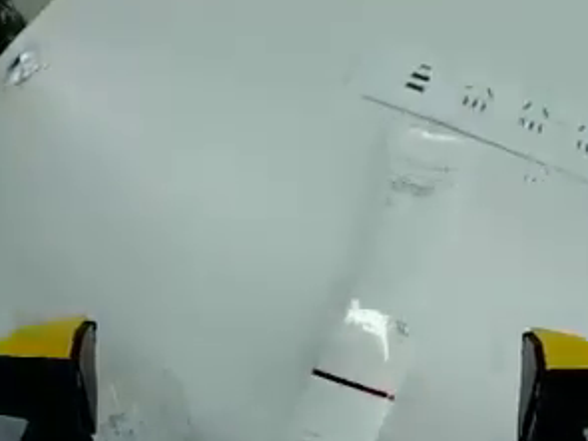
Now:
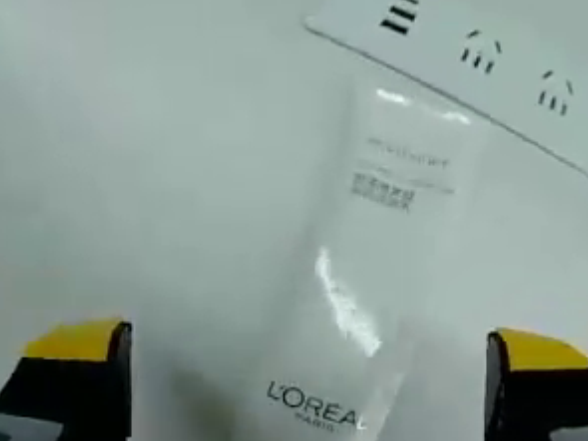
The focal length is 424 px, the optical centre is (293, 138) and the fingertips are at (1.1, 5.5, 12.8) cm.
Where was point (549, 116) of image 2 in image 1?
[534, 137]
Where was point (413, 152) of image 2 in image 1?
[436, 182]
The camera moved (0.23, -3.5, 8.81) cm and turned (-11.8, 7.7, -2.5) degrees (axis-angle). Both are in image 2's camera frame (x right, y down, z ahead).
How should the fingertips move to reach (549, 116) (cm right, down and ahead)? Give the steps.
Same point in image 1: (534, 137)
Lens distortion: large, but it mostly cancels out here
Without the rotation = (534, 137) rotated by (11.8, -7.7, 2.5) degrees = (469, 60)
Shift in x = 469 - 549 = -80 px
Pixels from centre = 469 - 293 = 176 px
Depth = (focal length × move right - pixels from centre × move ahead) / shift = (424 × 0.23 - 176 × 8.81) / (-80) = (97.52 - 1550.56) / (-80) = -1453.04 / (-80) = 18.2 cm
Right of the camera ≈ 12.7 cm
Down from the camera ≈ -1.1 cm
Offset = (right, down, depth) - fingertips = (12.7, -1.1, 18.2) - (1.1, 5.5, 12.8) = (11.6, -6.6, 5.4) cm
Between the fingers? no
